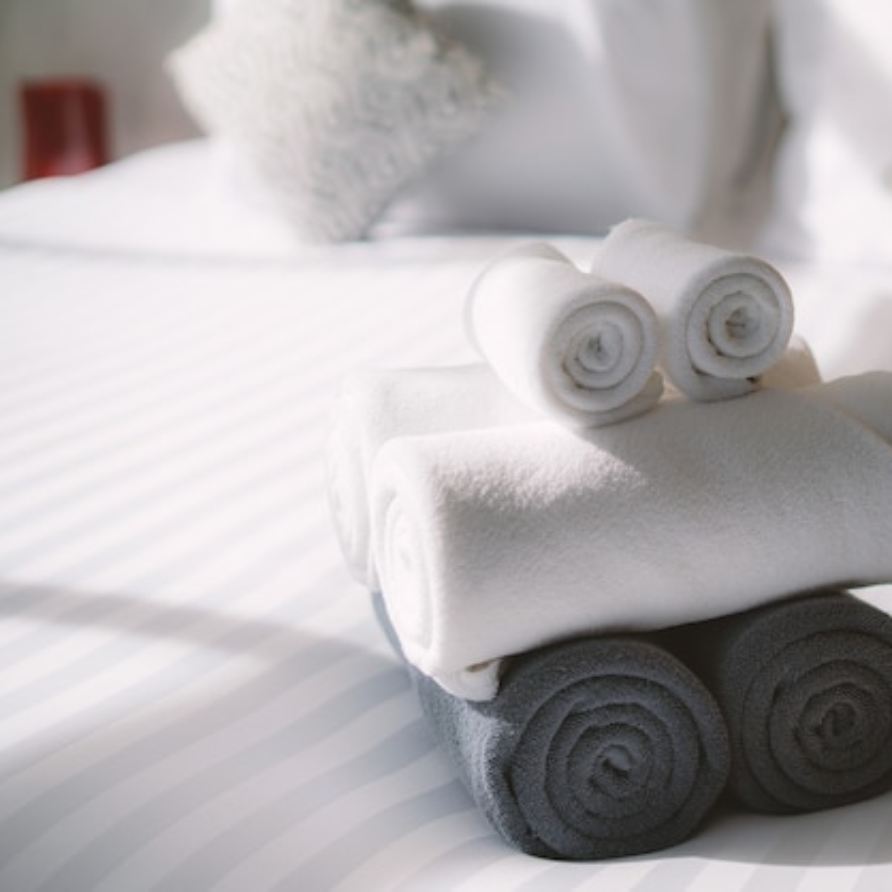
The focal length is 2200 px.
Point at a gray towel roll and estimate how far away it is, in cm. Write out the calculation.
Location: (587, 750)
Edges: (436, 737), (728, 760)
Size in pixels = sqrt((728 - 436)^2 + (760 - 737)^2) = 293 px
Real size ≈ 16.5 cm
Depth = focal length * real size / size in pixels = 2200 * 16.5 / 293 = 123.9 cm
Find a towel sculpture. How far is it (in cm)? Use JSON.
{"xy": [647, 568], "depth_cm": 123.7}
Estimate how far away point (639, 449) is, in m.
1.262
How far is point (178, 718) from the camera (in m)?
1.360
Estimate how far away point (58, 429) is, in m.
1.860
